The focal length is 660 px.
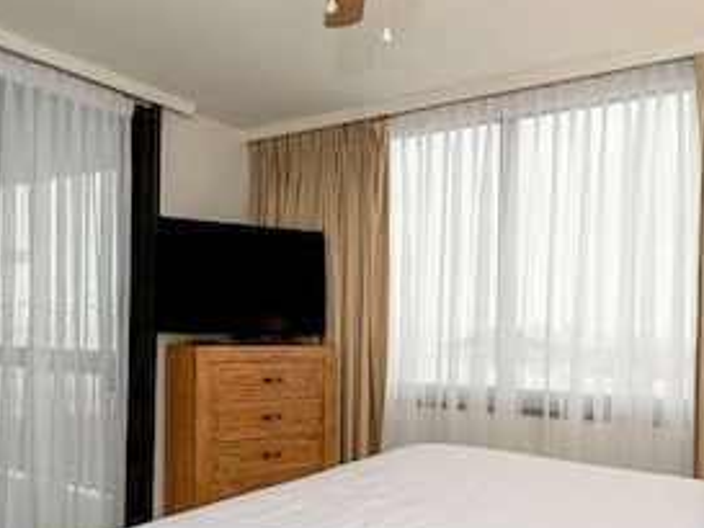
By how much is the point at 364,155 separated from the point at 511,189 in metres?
0.89

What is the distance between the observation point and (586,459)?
114 inches

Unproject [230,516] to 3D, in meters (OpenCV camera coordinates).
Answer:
(-0.30, 0.63, 1.57)

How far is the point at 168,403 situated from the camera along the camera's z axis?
3408 mm

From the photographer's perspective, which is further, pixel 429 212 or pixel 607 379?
pixel 429 212

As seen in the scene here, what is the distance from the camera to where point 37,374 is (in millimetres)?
2894

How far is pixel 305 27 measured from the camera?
2.77m

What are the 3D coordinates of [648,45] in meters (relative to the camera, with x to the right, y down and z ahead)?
(1.25, -0.90, 2.86)

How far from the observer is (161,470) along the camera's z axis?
11.1 ft

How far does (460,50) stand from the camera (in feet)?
9.75

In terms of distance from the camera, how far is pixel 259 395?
3.31 meters

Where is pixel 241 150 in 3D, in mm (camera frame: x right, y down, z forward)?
(-680, -677, 4196)

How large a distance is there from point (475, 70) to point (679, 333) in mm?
1508

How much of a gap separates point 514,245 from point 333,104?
1.28 m

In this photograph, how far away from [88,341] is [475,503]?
2121 mm

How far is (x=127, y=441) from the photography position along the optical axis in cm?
328

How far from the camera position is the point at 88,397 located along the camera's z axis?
310cm

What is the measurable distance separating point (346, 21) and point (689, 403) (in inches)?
81.1

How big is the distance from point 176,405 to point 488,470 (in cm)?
181
